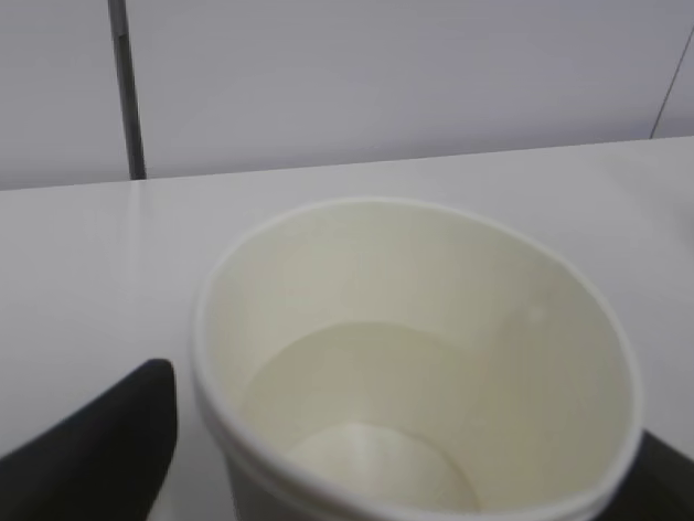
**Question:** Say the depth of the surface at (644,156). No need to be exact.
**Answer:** 39 centimeters.

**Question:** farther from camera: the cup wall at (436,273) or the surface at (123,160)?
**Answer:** The surface at (123,160).

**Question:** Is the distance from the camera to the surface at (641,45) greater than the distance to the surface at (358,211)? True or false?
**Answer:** True.

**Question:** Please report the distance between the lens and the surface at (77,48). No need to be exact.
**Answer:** 26 centimeters.

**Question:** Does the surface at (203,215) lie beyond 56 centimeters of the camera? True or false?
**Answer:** False.

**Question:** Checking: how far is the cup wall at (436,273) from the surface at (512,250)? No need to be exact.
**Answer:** 2 centimeters.

